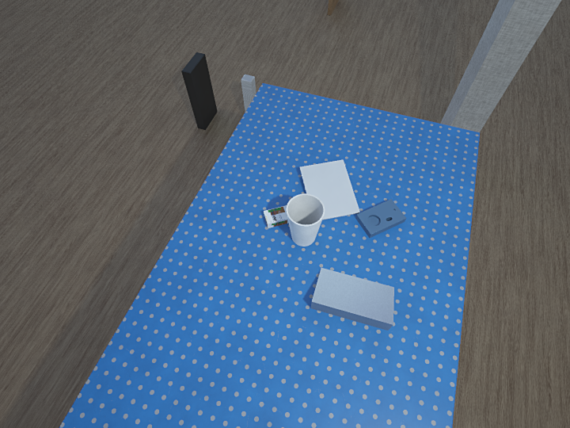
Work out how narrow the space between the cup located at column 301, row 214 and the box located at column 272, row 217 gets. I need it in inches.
about 0.6 inches
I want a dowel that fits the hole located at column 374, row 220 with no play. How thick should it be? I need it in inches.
about 1.2 inches
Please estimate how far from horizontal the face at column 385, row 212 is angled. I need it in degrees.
about 0 deg
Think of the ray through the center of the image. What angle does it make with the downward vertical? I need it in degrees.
about 32 deg
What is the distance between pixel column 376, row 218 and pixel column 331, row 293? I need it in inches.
about 8.8 inches
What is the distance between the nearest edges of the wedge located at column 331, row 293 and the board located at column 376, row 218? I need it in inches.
about 4.0 inches
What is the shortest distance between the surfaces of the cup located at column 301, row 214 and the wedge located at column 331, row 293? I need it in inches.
about 2.4 inches
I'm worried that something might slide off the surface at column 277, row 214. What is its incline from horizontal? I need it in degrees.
about 0 deg
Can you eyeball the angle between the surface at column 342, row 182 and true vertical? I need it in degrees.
about 82 deg
